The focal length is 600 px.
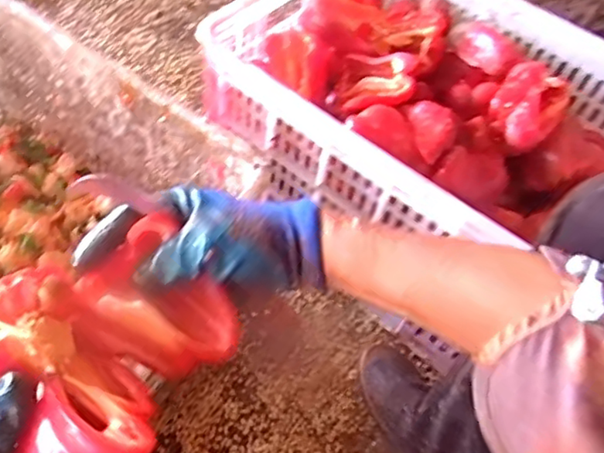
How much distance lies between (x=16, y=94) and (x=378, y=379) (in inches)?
25.14

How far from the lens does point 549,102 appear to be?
2.343 feet

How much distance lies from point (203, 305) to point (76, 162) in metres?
0.539

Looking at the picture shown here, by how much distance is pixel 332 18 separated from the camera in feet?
2.414

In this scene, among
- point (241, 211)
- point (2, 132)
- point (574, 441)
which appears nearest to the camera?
point (574, 441)

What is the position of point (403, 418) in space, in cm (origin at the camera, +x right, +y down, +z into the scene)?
(10.5, 20.7, 69.4)

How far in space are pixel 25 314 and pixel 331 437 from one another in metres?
0.493

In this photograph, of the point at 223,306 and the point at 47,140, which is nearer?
the point at 223,306

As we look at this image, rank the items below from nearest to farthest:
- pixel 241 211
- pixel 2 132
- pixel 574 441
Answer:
pixel 574 441, pixel 241 211, pixel 2 132

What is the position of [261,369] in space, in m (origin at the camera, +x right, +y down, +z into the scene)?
(-0.057, 0.179, 0.777)

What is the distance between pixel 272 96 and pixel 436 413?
0.378 m

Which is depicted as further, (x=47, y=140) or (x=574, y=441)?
(x=47, y=140)

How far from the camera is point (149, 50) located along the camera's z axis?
41.73 inches

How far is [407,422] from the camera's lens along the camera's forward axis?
688mm

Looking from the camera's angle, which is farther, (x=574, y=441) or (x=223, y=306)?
(x=223, y=306)

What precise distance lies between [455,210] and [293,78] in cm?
26.2

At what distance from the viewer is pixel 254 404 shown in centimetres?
75.3

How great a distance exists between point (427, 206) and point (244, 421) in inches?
13.50

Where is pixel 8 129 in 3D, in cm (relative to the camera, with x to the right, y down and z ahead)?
(-44.6, -14.7, 85.5)

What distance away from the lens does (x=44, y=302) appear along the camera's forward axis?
340 mm

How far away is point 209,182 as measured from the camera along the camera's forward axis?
0.665 m

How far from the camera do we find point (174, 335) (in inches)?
14.78

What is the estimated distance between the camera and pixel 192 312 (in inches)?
15.79
